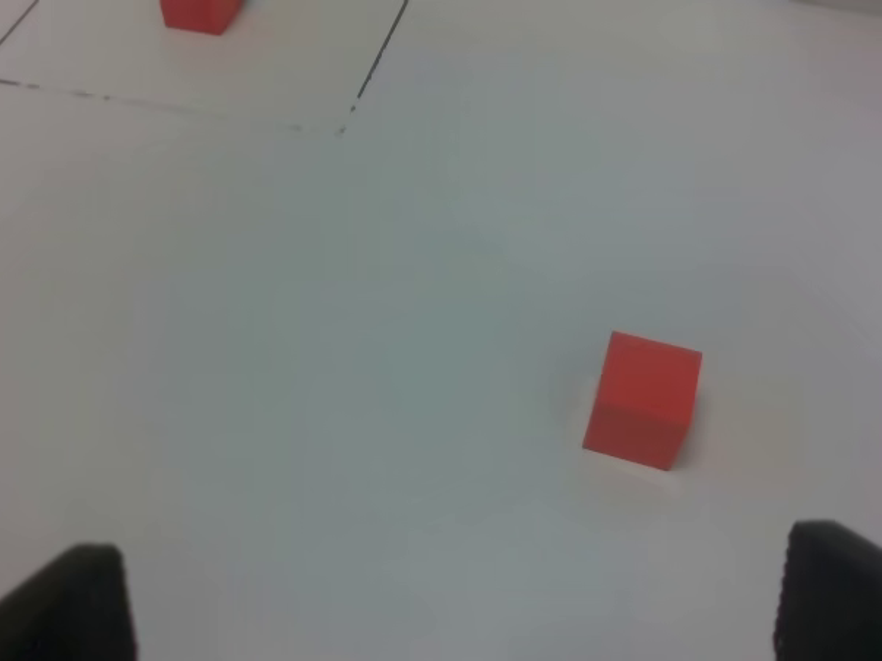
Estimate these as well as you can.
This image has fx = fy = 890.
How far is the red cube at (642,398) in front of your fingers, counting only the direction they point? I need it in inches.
9.7
